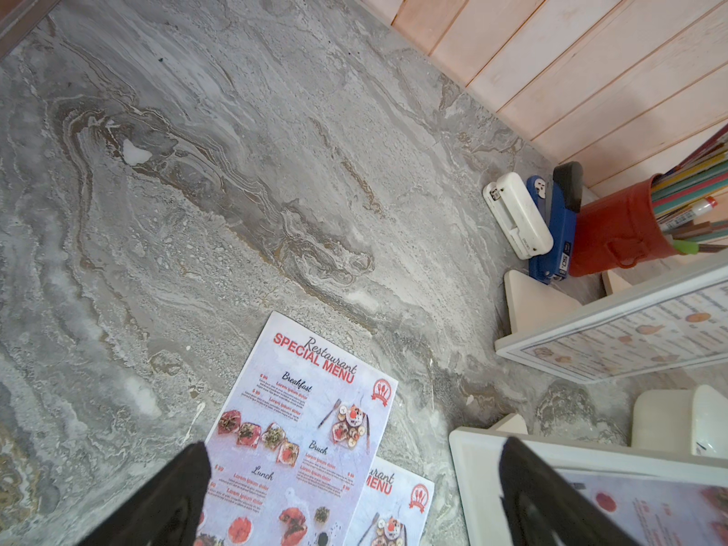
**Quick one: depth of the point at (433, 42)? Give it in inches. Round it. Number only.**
16

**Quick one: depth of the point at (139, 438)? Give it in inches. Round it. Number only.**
8

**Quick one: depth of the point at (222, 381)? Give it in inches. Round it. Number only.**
9

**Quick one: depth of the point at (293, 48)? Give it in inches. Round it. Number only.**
13

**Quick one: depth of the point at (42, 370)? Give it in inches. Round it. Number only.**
8

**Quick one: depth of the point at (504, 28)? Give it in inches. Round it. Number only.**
15

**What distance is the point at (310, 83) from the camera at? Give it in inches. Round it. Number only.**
13

